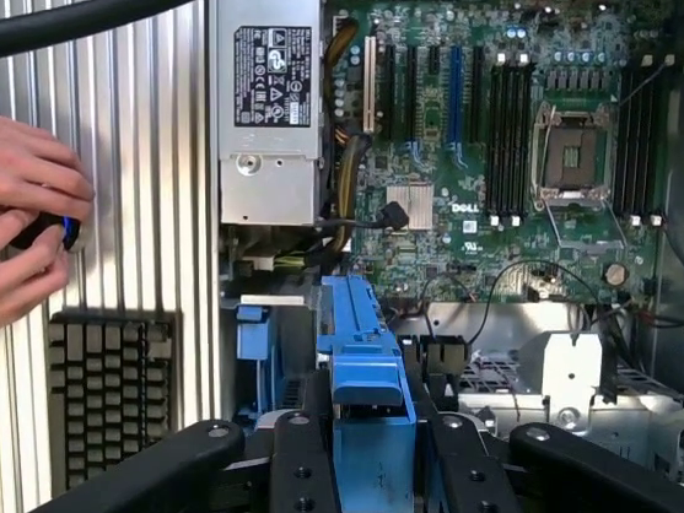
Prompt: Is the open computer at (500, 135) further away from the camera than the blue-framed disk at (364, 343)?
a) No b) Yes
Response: b)

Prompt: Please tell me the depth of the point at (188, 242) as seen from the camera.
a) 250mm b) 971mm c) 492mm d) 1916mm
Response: c)

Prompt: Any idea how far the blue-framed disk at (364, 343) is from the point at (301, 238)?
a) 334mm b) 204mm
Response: a)

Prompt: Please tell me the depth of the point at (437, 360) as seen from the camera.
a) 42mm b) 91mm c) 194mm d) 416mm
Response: d)

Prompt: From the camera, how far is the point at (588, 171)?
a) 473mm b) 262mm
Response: a)

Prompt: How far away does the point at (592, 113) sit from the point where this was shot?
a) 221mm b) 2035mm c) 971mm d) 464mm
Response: d)

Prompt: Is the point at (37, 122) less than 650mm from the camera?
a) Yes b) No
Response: a)

